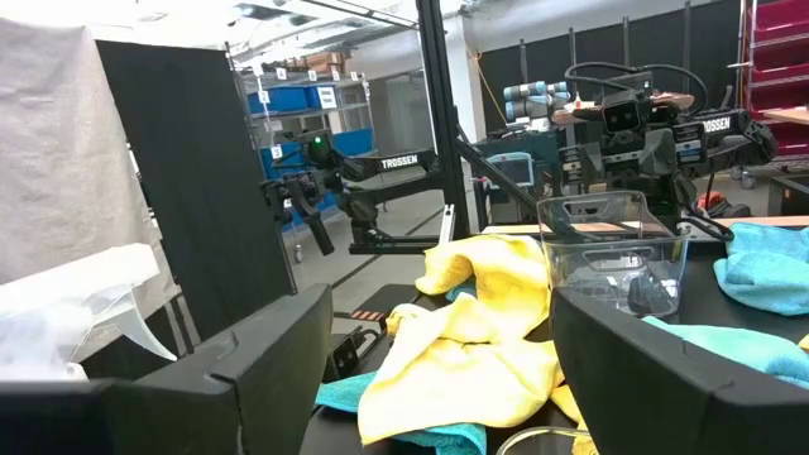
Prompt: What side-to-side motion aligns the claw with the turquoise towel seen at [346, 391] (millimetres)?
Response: Left: 74 mm

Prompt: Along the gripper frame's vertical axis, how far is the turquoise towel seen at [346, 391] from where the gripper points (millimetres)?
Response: Down: 253 mm

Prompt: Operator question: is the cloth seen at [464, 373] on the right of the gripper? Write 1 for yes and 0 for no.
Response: 1

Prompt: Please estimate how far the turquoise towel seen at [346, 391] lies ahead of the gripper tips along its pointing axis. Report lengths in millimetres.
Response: 247 mm

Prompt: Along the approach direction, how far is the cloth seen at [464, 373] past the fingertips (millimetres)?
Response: 230 mm

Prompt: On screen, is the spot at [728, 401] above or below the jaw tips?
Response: Below

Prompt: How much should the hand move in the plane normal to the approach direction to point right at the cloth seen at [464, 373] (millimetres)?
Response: Right: 46 mm; down: 216 mm

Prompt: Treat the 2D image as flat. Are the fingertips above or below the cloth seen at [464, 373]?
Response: Above

